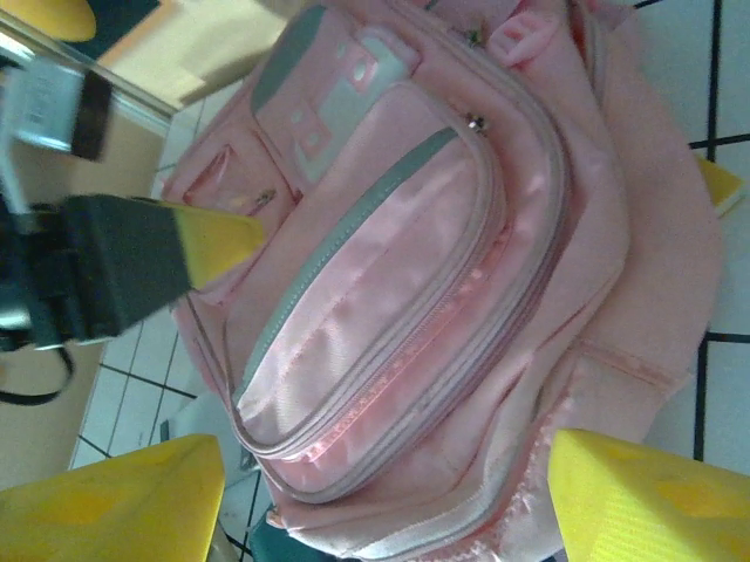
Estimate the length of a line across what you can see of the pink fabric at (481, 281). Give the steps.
Actual size: about 30.7 cm
Opposite edges: (218, 281), (717, 281)
Size in pixels = 717 - 218 = 499 px
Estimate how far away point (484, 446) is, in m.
0.178
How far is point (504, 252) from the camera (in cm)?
19.8
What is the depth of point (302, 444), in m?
0.242
